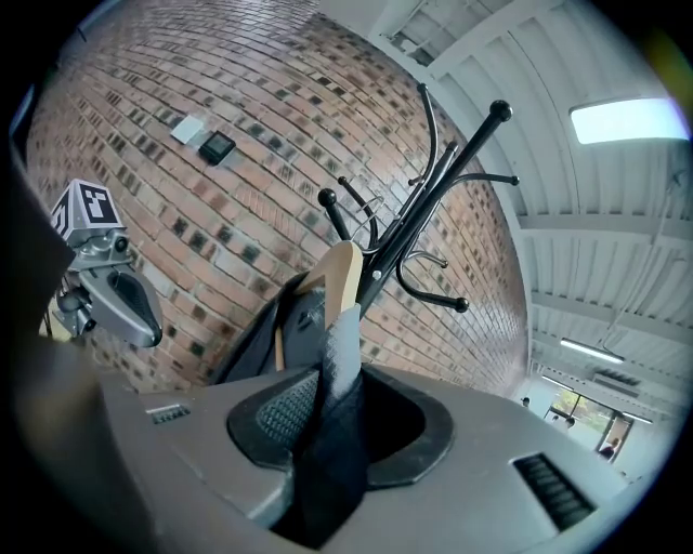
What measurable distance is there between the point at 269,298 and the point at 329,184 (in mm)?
426

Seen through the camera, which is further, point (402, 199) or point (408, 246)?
point (402, 199)

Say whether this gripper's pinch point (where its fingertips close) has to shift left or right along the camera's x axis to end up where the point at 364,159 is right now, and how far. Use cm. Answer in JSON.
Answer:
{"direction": "right", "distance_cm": 9.7}

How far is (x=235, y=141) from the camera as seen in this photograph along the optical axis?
40.3cm

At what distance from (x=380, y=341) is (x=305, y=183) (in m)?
0.673

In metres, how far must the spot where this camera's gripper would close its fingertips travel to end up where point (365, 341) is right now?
0.581

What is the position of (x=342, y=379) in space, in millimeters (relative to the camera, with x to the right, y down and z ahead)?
(1, 63, 87)

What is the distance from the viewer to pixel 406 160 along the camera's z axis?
0.627m

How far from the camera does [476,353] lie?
3.466 feet

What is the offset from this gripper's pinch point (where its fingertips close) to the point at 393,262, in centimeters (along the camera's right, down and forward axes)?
(8.9, -6.8, 14.3)

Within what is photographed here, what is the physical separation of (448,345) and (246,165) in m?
1.330

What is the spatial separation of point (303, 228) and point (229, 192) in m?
0.265

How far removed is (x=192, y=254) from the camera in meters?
0.400

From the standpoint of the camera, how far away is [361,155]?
0.552m

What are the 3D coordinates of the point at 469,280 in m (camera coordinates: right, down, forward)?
(0.822, 0.058, 0.898)

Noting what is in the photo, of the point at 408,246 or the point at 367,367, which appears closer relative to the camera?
the point at 367,367

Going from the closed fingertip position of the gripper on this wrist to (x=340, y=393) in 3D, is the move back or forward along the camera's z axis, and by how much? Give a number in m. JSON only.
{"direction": "back", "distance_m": 0.023}

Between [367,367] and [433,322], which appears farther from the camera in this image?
[433,322]

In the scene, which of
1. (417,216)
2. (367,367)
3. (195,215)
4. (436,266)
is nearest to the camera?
(367,367)

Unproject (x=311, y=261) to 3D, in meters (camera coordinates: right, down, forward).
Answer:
(-0.096, -0.034, 0.525)

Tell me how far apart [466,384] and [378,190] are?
1.689 metres

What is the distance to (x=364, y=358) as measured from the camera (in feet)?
2.082

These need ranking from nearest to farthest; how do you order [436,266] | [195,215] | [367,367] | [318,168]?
[367,367] < [195,215] < [318,168] < [436,266]

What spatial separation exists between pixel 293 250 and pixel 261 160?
1.040 feet

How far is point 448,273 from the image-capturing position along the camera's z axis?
0.805 m

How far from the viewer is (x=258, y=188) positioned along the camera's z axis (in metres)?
0.449

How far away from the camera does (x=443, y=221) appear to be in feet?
2.498
